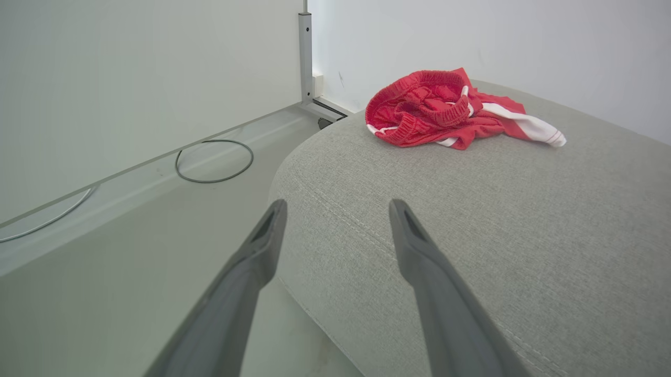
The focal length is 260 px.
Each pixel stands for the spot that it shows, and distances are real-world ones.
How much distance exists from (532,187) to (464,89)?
122 mm

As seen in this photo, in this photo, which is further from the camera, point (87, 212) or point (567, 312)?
point (87, 212)

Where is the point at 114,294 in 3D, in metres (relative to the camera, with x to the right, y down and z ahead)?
(-0.429, 0.181, 0.470)

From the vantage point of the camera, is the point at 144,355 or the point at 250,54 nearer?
the point at 144,355

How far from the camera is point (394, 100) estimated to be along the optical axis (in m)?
0.291

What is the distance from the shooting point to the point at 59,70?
0.448 metres

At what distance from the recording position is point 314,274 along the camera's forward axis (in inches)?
11.32

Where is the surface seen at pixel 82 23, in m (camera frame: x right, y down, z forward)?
(-0.479, -0.333, 0.440)

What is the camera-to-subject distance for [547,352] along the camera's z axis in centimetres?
16.9

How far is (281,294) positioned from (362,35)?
77.2 centimetres

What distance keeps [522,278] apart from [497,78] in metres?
0.604

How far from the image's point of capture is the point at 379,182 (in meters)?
0.265

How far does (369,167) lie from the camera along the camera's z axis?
28.0 cm

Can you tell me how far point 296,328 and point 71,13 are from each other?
2.291ft

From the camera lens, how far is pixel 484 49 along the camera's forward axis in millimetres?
597

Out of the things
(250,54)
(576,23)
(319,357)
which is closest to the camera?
(319,357)

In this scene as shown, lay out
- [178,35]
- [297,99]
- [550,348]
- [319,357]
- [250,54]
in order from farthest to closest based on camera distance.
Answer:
[297,99]
[250,54]
[178,35]
[319,357]
[550,348]

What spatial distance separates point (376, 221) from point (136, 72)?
25.35 inches

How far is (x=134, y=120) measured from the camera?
0.585 meters

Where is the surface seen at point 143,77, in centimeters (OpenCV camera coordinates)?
(-43.8, -28.0, 55.7)

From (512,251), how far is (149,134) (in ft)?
2.534

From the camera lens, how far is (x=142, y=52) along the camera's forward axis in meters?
0.533

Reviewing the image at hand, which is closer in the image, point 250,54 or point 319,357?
point 319,357
